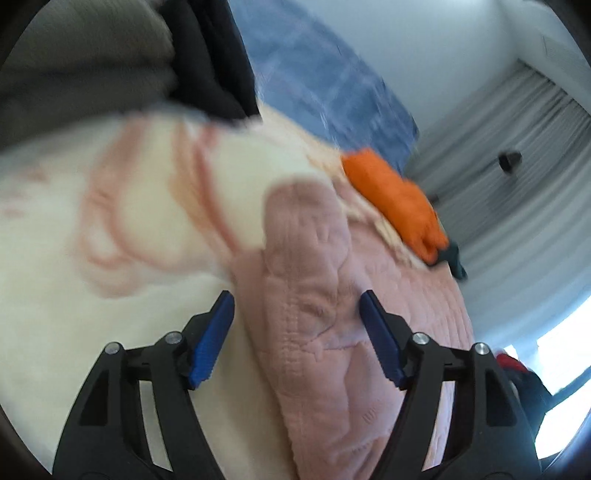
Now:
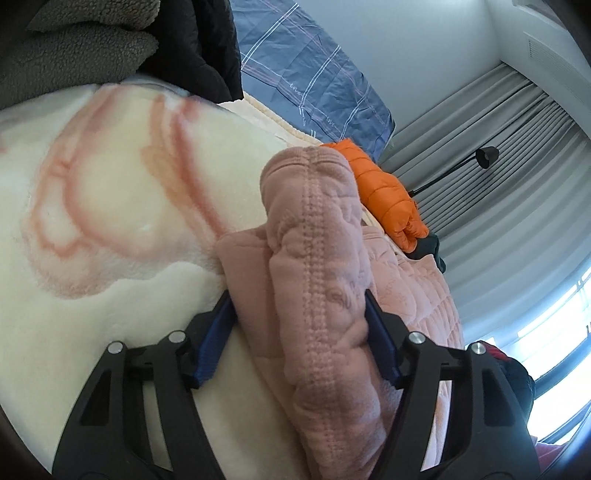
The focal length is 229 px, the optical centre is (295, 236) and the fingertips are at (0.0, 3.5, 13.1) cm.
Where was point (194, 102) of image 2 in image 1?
[214, 129]
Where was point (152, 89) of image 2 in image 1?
[174, 121]
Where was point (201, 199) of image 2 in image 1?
[219, 221]
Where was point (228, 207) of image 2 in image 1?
[243, 227]
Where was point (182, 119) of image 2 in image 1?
[203, 149]
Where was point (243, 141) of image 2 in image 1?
[260, 164]
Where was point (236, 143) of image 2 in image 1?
[254, 167]
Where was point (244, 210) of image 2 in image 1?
[257, 229]
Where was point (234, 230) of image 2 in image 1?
[247, 247]
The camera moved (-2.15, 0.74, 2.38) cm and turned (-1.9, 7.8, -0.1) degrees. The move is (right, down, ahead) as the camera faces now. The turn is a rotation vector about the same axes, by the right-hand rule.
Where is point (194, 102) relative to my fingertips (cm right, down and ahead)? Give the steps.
Match in image 1: (214, 129)
Lens distortion: too large to triangulate
Estimated depth ≈ 20.0 cm
Right of the camera ≈ -11.0 cm
Down from the camera ≈ -14.6 cm
From the fingertips = (right, down, depth) - fingertips = (-11.0, -14.6, 20.0) - (0.0, 3.5, 13.1) = (-11.0, -18.1, 6.9) cm
Is that point where the fingertips would close? no
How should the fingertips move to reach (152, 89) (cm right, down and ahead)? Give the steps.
Match in image 1: (174, 121)
Lens distortion: too large to triangulate
Estimated depth ≈ 15.5 cm
Right of the camera ≈ -14.0 cm
Down from the camera ≈ -14.3 cm
From the fingertips = (right, down, depth) - fingertips = (-14.0, -14.3, 15.5) - (0.0, 3.5, 13.1) = (-14.0, -17.8, 2.4) cm
Is that point where the fingertips would close? no
